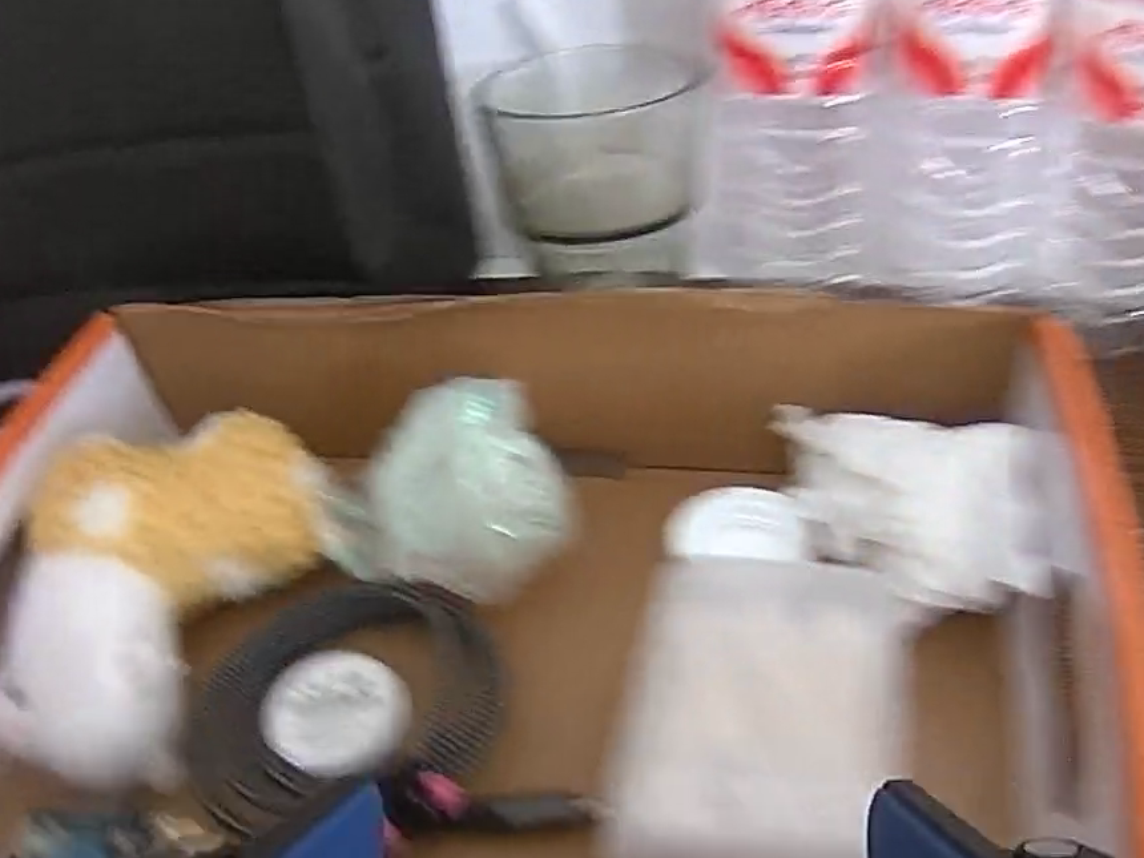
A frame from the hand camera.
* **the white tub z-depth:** 23.2cm
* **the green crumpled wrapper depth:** 26.6cm
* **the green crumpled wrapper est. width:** 6.3cm
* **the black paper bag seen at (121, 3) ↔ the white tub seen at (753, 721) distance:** 30.3cm
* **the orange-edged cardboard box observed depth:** 23.7cm
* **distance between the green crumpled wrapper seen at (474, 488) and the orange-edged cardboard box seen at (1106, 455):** 16.9cm
